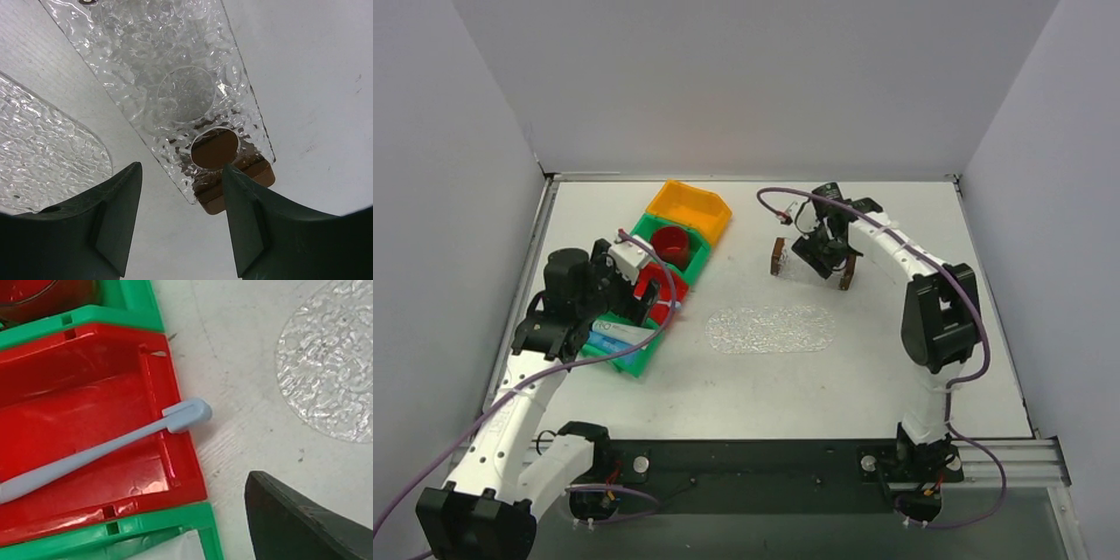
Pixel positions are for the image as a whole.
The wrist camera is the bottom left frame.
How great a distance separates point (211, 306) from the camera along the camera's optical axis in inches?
14.61

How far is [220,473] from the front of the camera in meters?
0.346

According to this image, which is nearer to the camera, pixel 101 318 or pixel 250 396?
pixel 101 318

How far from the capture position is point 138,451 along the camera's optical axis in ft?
1.148

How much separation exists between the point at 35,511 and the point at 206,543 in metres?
0.134

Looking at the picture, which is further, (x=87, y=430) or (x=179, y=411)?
(x=87, y=430)

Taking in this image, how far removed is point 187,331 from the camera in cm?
36.9

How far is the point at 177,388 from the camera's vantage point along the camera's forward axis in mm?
327

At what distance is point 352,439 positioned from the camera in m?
0.343

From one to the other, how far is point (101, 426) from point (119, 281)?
10.7 cm

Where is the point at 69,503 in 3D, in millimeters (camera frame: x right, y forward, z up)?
(-87, 347, -63)

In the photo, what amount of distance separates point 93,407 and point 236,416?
10.7 centimetres

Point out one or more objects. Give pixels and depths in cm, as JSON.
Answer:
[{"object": "red bin", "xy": [53, 390], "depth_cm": 35.8}, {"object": "toothbrush", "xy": [115, 444], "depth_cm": 31.5}]

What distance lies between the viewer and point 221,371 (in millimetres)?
360

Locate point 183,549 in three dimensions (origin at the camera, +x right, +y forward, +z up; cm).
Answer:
(-0.2, 29.2, -8.0)

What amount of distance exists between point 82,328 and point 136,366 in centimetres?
7.0

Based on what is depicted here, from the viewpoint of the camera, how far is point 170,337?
36.9 cm
